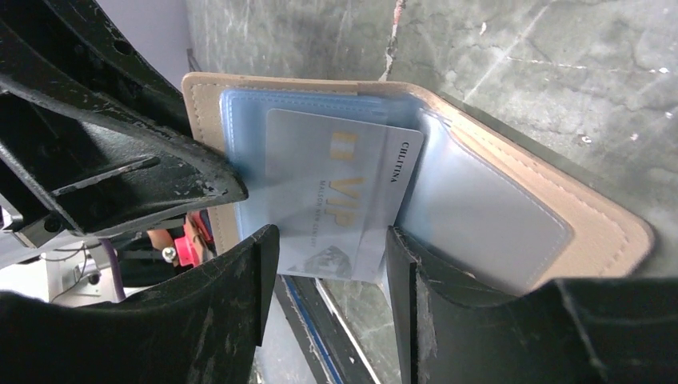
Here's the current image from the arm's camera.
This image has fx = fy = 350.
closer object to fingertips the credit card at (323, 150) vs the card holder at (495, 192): The credit card.
